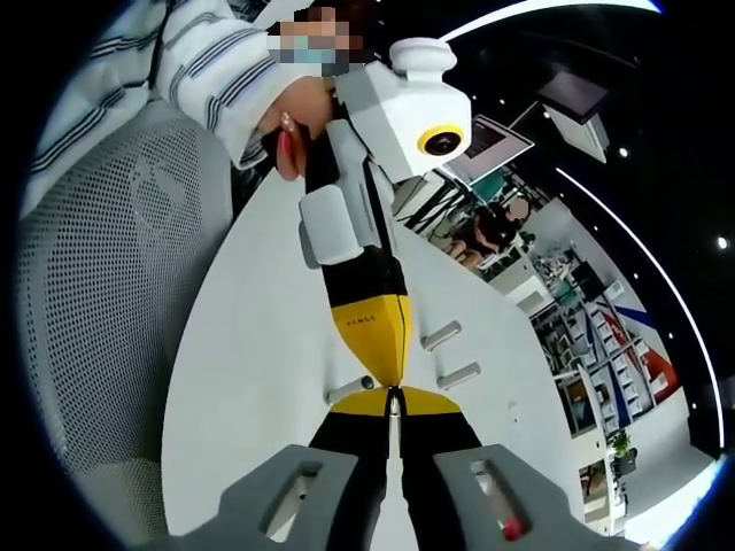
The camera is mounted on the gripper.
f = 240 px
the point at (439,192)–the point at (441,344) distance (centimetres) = 61
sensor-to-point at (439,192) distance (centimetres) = 82
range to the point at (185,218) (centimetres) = 17
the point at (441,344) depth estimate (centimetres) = 40
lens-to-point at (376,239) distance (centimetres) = 10
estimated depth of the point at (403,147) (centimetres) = 12
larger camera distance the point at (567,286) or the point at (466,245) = point at (567,286)
